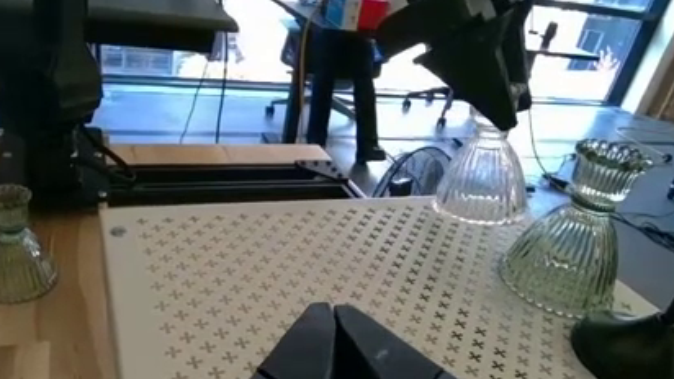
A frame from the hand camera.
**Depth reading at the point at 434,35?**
33.5 centimetres

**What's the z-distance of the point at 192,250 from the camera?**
29.6 centimetres

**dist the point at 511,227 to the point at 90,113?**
44.4 centimetres

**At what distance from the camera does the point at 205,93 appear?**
358.9 centimetres

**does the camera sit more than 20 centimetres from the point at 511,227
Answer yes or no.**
yes

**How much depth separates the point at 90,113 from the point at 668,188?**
301.2 centimetres

